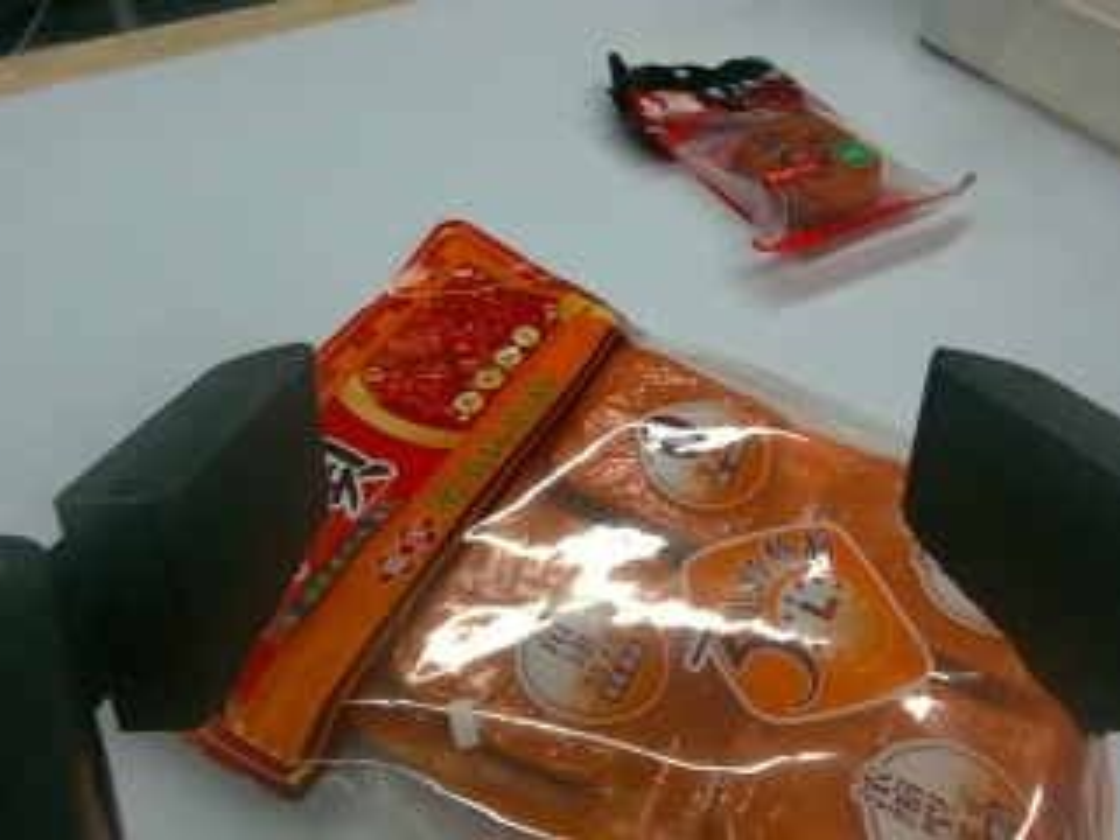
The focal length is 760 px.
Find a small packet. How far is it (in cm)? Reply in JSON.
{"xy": [733, 117], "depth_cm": 33.7}
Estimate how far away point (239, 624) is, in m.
0.078
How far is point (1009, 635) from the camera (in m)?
0.082
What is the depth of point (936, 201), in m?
0.334
